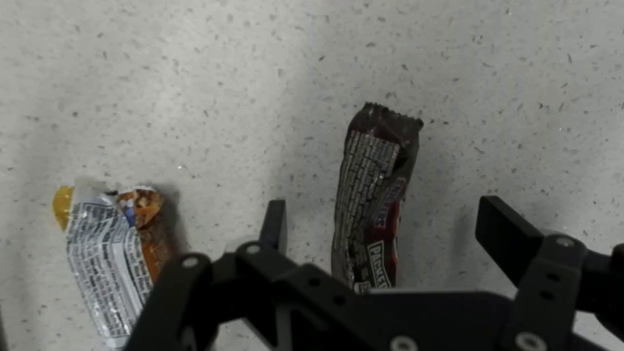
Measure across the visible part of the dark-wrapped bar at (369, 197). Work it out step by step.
Real size ≈ 2.7 cm
Edge pixels: (336, 192), (401, 203)
Size in pixels = √((401 − 336)² + (203 − 192)²) = 66 px
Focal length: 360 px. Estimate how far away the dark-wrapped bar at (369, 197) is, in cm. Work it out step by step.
Depth = focal length × real size ÷ size in pixels = 360 × 2.7 ÷ 66 = 14.7 cm
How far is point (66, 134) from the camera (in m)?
0.16
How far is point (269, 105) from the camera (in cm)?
15.8
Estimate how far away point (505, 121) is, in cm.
16.5
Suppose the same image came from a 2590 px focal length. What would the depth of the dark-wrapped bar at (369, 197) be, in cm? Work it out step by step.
Depth = focal length × real size ÷ size in pixels = 2590 × 2.7 ÷ 66 = 106.0 cm
